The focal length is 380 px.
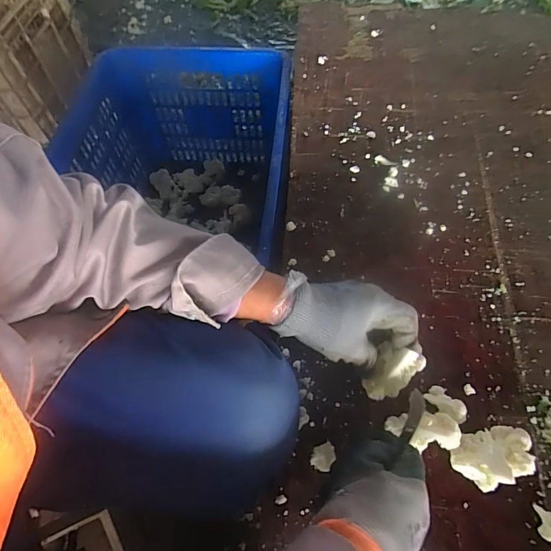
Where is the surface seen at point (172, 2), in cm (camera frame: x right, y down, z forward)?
(-34.7, -91.9, 128.3)

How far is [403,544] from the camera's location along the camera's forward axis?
268 mm

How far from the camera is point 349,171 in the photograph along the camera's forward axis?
21.01 inches

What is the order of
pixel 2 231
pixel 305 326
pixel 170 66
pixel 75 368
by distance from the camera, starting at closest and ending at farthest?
pixel 2 231, pixel 75 368, pixel 305 326, pixel 170 66

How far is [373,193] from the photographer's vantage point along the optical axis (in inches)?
20.40

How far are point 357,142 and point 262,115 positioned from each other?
325 mm

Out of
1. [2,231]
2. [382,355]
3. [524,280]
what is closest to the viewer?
[2,231]

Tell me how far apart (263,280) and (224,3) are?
4.063 feet

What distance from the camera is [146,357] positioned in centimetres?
29.8

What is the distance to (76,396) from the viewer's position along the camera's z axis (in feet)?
0.92

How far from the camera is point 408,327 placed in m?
0.36

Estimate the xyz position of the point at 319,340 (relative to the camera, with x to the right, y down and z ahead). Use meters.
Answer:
(0.039, 0.058, 0.340)

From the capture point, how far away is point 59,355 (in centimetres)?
27.6

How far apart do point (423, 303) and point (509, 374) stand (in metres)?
0.11

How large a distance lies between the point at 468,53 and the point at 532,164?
23.5cm

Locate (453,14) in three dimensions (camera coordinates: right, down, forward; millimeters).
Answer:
(306, -450, 657)

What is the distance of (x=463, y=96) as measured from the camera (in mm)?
582

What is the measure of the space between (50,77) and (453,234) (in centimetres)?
103.2

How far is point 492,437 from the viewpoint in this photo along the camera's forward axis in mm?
354

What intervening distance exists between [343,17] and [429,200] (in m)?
0.41

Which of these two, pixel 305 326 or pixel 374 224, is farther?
pixel 374 224

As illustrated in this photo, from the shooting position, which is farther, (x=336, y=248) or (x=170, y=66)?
(x=170, y=66)

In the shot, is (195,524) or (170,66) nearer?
(195,524)
